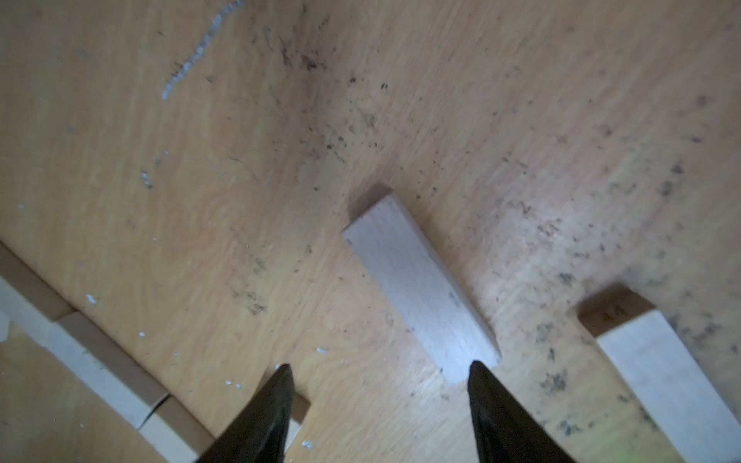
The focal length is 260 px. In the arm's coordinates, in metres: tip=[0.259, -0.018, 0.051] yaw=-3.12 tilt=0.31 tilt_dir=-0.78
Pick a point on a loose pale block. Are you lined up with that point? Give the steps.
Loose pale block: pixel (417, 288)
Going straight down, the gripper lands at: (394, 311)
Error right in the image ≈ 0.011 m
Error up in the image ≈ 0.020 m
Image right, in the arm's axes = (cos(yaw), sin(yaw)) = (cos(-3.12), sin(-3.12)) = (-1.000, -0.022)
Image up, in the arm's axes = (-sin(yaw), cos(yaw)) = (0.022, -1.000)
Move = error right · image right + error up · image up = 0.011 · (-1.000, -0.022) + 0.020 · (0.022, -1.000) = (-0.011, -0.020) m
Target = tip + move = (0.259, -0.018) + (-0.011, -0.020) = (0.248, -0.038) m
Distance to move = √((-0.011)² + (-0.020)²) = 0.023 m
Lined up (within 0.02 m)? 0.023 ≥ 0.02, so no
